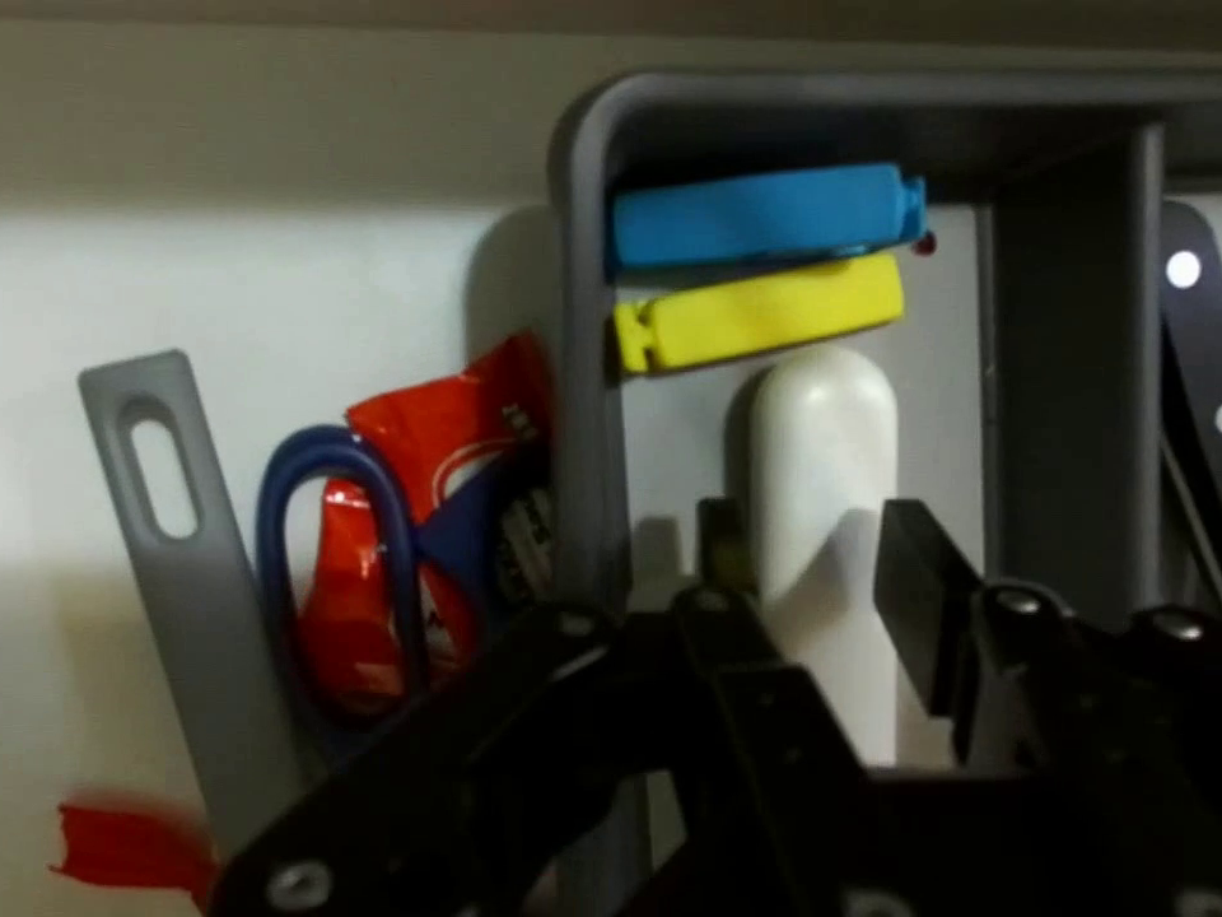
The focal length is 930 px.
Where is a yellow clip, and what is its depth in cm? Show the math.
Location: (765, 312)
Edges: (751, 278), (765, 353)
Apparent size = √((765 - 751)² + (353 - 278)²) = 76 px
Real size ≈ 1.5 cm
Distance from the camera = focal length × real size / apparent size = 930 × 1.5 / 76 = 18.4 cm
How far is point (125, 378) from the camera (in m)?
0.170
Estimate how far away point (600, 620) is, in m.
0.120
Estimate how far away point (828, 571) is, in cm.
18.4
